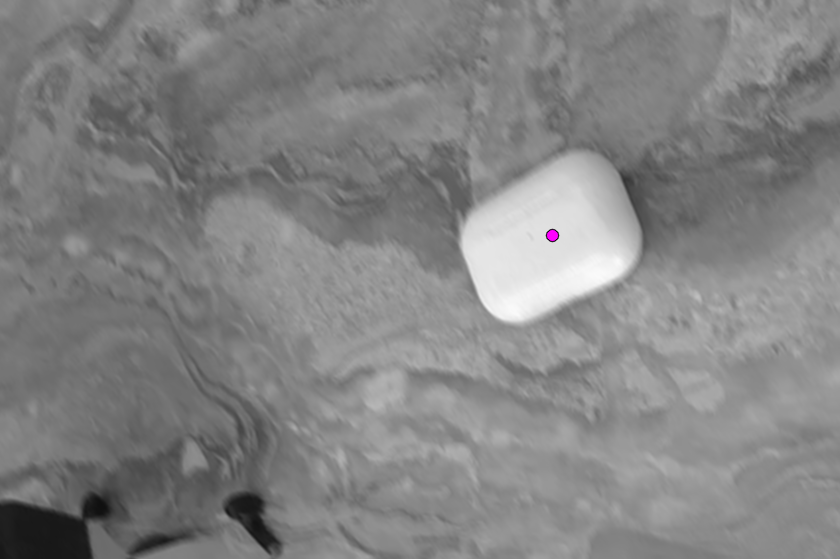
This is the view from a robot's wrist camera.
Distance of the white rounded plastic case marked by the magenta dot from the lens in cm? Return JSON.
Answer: {"value_cm": 24.2}
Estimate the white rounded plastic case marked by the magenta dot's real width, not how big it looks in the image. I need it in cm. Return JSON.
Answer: {"value_cm": 5.8}
